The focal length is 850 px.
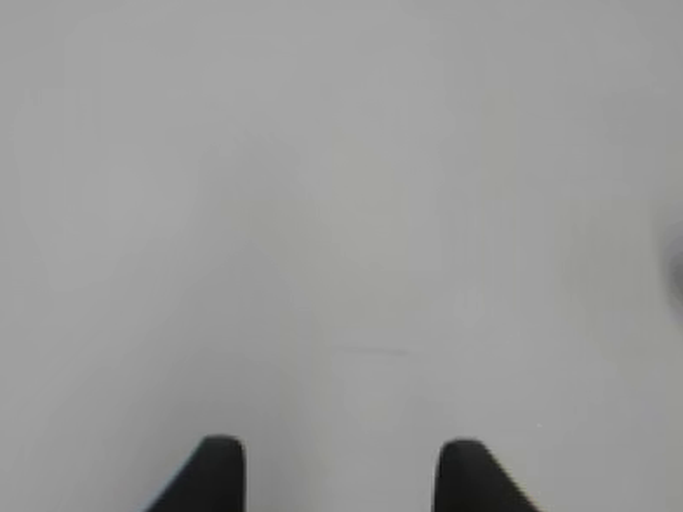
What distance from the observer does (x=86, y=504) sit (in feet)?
1.17

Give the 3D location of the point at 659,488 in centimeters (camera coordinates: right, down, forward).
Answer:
(14.0, 10.3, 37.9)

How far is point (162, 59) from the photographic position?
1.821ft

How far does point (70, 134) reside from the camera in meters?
0.50

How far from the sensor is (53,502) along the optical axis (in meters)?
0.36

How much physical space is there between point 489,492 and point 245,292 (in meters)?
0.34

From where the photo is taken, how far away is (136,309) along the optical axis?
1.390ft

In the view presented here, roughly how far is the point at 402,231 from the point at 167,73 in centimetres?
19.3

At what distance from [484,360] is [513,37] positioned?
27.6cm

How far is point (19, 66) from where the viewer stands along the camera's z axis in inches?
21.20

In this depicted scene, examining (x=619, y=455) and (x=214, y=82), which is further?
(x=214, y=82)

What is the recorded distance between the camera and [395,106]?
0.54 metres

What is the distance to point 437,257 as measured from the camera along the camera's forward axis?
1.507ft

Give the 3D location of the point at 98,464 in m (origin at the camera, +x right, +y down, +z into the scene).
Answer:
(-0.105, 0.090, 0.369)

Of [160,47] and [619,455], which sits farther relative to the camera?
[160,47]

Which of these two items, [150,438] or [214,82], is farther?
[214,82]

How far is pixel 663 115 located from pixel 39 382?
16.02 inches

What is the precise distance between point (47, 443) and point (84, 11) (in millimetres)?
328

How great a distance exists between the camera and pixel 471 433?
39.2 centimetres

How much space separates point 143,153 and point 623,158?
288mm

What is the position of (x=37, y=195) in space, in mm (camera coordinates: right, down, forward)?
(-167, -33, 468)
